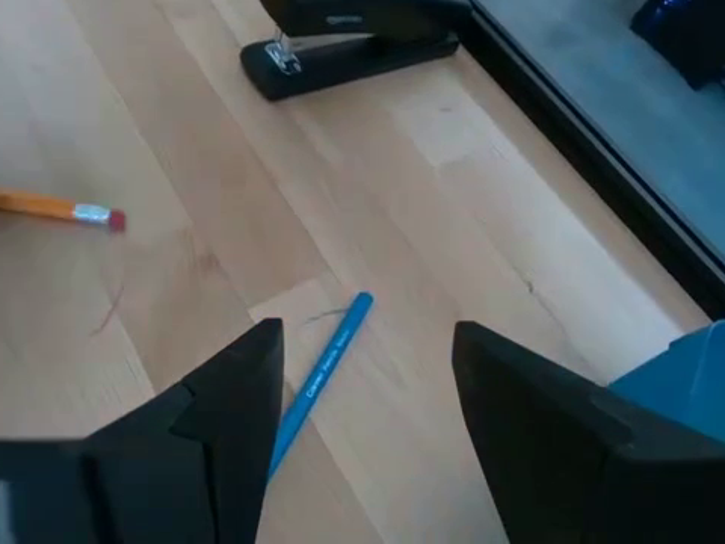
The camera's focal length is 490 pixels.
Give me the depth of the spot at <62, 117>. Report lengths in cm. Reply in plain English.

The camera's distance to the spot at <62, 117> comes out to 21.8 centimeters.

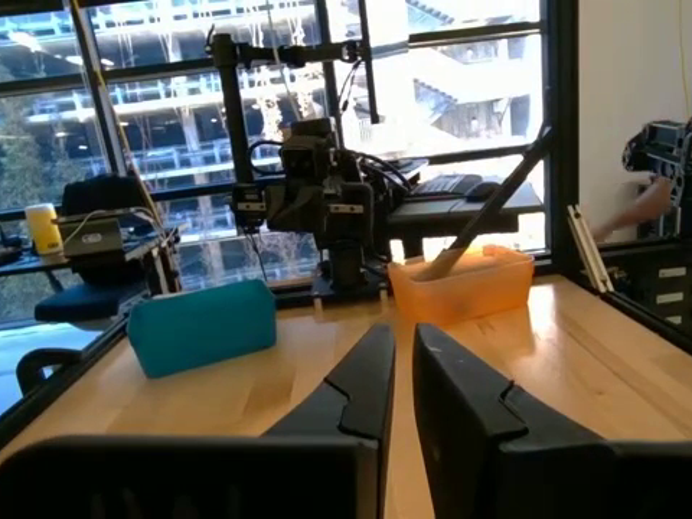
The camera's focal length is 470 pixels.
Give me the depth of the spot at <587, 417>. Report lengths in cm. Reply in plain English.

The camera's distance to the spot at <587, 417> comes out to 40.2 centimeters.

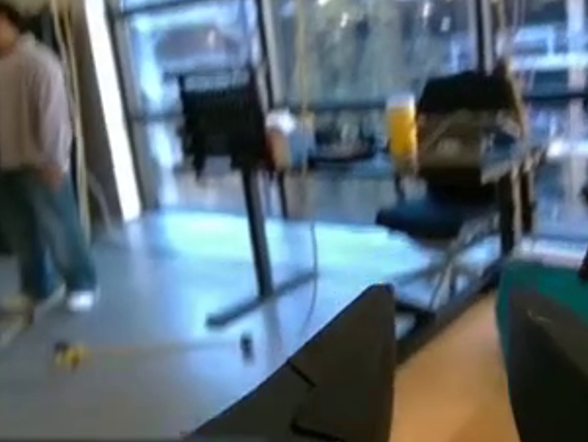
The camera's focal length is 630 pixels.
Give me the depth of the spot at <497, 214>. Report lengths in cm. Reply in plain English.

The camera's distance to the spot at <497, 214> comes out to 245.2 centimeters.

